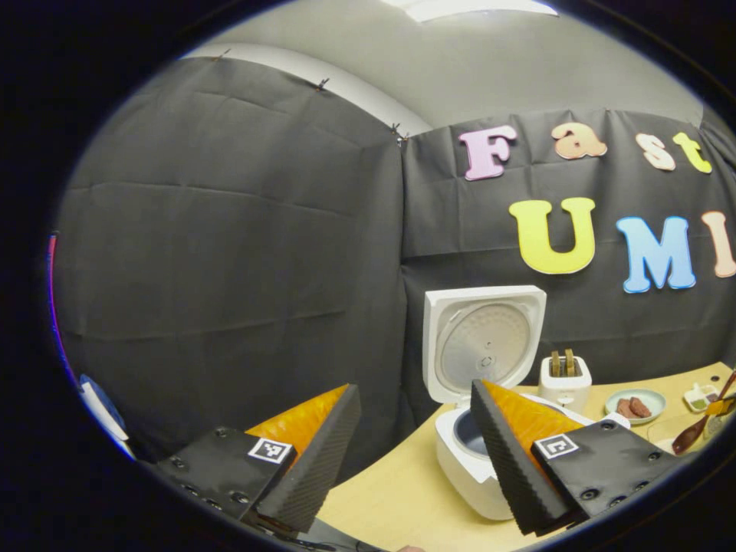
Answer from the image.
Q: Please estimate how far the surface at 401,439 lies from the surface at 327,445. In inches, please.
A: ~50.0 inches
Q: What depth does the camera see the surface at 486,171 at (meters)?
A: ~0.942 meters
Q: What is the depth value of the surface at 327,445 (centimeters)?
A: ~8.4 centimeters
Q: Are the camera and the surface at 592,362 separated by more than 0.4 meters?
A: yes
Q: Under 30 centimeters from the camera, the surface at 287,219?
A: no
